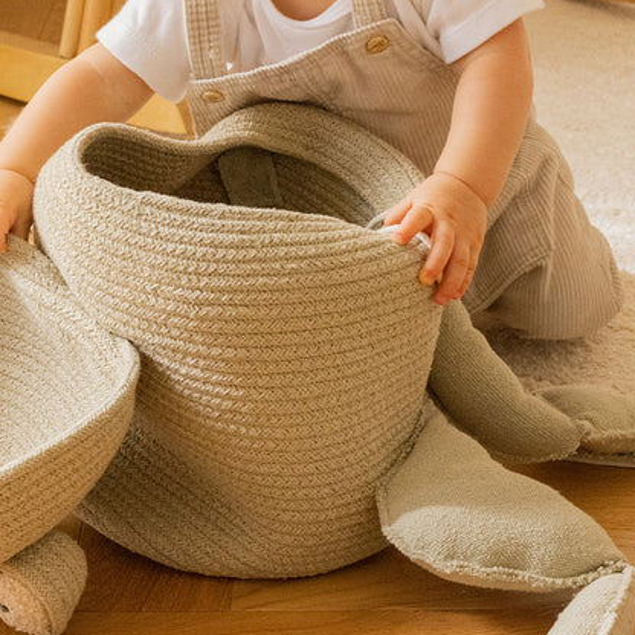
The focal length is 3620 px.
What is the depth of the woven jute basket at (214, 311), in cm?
183.6
